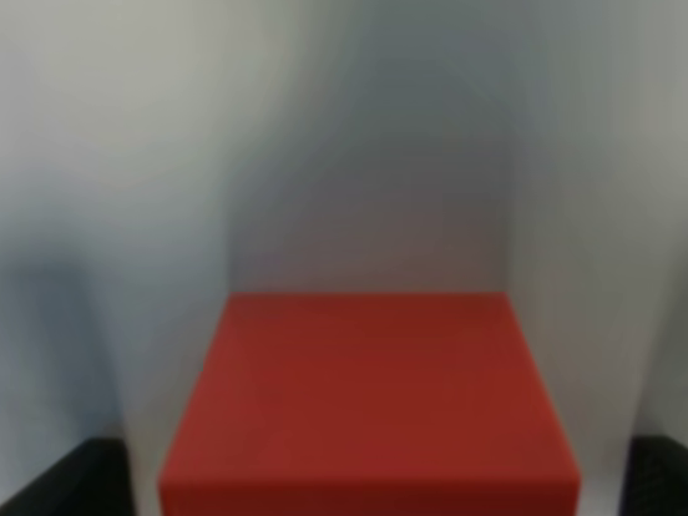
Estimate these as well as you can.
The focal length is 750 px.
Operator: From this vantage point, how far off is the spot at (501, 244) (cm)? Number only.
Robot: 11.1
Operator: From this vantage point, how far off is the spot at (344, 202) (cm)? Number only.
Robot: 10.9
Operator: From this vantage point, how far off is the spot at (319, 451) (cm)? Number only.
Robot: 7.9
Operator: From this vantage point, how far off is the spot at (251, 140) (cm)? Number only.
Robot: 10.6
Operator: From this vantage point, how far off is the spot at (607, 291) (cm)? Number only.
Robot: 11.4
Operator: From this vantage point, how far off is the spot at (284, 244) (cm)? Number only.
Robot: 11.1
